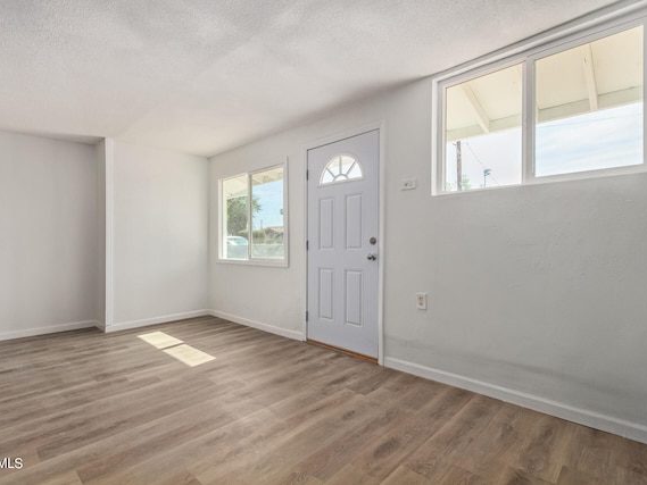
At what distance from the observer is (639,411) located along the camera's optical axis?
2084 mm

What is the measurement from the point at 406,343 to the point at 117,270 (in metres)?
3.81

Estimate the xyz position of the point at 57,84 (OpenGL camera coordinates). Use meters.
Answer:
(-2.29, 1.36, -2.84)

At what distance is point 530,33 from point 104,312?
17.3 feet

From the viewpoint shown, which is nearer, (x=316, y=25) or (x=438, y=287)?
(x=316, y=25)

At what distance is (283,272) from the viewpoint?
4273 millimetres

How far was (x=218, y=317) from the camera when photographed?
524 centimetres

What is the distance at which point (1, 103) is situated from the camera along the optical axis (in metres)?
3.19

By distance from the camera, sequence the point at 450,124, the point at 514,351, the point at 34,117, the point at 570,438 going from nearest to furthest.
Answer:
the point at 570,438 → the point at 514,351 → the point at 450,124 → the point at 34,117

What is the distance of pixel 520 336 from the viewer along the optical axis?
250cm

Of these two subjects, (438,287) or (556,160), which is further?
(438,287)

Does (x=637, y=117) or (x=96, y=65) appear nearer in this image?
(x=637, y=117)

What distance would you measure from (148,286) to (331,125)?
3.37 metres

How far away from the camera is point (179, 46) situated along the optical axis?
7.76 ft

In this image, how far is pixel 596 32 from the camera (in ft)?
7.48

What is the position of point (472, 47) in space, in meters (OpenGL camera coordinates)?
(1.07, 1.41, -2.53)

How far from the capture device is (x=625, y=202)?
213 centimetres

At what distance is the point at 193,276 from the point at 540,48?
4.94 m

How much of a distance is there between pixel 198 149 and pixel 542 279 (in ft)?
14.8

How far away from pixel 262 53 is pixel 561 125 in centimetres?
216

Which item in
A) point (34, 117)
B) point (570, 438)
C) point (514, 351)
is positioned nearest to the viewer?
point (570, 438)

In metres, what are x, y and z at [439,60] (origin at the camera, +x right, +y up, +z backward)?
(0.89, 1.41, -2.71)

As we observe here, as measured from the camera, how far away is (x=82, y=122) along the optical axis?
375cm
